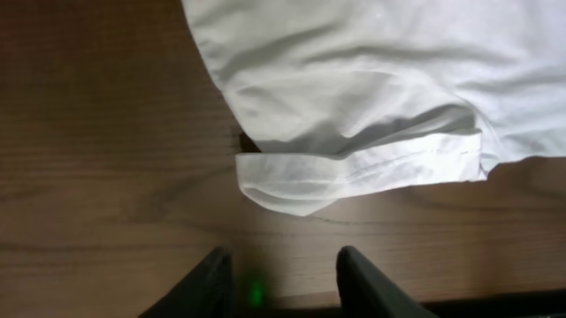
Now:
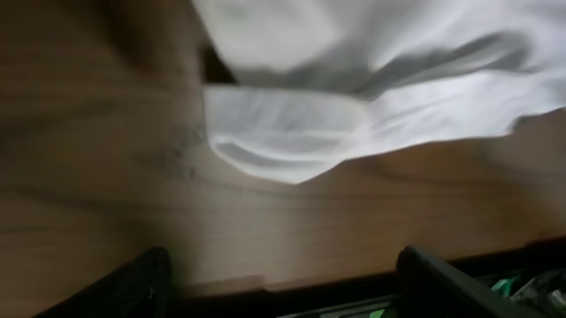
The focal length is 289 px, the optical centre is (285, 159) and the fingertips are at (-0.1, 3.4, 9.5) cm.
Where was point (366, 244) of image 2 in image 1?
[427, 267]
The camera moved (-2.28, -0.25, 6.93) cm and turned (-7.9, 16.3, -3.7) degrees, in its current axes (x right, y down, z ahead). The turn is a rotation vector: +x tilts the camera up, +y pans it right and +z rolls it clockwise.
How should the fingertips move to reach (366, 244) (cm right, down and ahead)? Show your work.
Match in image 1: (427, 267)
Lens distortion: small
With the camera's turn undone = (427, 267) rotated by (7.9, -16.3, 3.7) degrees = (327, 222)
Parallax in x = 327 - 366 = -39 px
Pixels from centre = 327 - 285 = 42 px
Depth = (focal length * move right - pixels from centre * move ahead) / parallax = (289 * (-2.28) - 42 * 6.93) / (-39) = (-658.92 - 291.06) / (-39) = -949.98 / (-39) = 24.4 cm
Right of the camera = (x - centre x) * depth / focal length = (366 - 285) * 24.4 / 289 = 6.8 cm
Down from the camera = (y - centre y) * depth / focal length = (244 - 159) * 24.4 / 289 = 7.2 cm
From the fingertips = (right, down, depth) - fingertips = (6.8, 7.2, 24.4) - (-0.1, 3.4, 9.5) = (6.9, 3.8, 14.9) cm
Between the fingers? no
